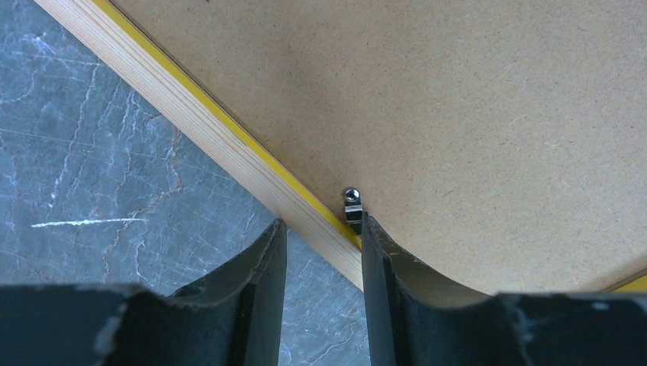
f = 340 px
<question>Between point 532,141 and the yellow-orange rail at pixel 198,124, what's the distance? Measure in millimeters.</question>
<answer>roughly 139 millimetres</answer>
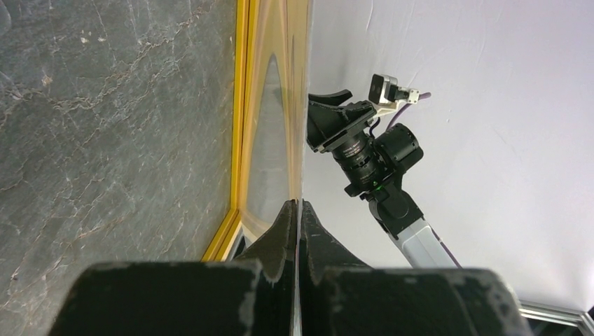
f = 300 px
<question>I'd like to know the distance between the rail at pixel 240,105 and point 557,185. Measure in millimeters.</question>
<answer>roughly 717 millimetres</answer>
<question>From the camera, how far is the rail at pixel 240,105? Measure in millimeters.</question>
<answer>roughly 364 millimetres</answer>
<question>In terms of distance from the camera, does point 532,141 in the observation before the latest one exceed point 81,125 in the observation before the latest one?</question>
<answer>no</answer>
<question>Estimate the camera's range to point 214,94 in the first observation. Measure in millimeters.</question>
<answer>roughly 139 millimetres</answer>
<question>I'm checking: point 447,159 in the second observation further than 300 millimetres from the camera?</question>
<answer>yes</answer>
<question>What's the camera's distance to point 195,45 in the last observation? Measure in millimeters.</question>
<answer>roughly 239 millimetres</answer>
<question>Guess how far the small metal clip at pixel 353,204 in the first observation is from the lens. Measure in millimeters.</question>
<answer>roughly 153 millimetres</answer>
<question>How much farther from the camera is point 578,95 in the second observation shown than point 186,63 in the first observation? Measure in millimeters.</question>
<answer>436 millimetres</answer>
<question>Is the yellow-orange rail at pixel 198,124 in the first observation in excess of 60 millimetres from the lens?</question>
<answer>yes</answer>
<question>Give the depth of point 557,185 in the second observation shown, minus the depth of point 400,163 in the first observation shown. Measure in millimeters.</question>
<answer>523 millimetres</answer>
